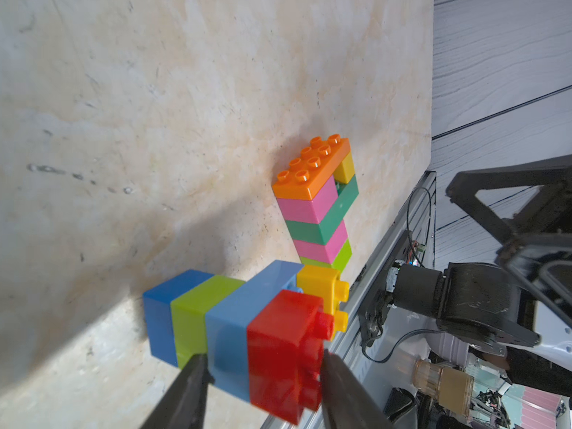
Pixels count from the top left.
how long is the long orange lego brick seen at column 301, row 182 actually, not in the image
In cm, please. About 6.3 centimeters
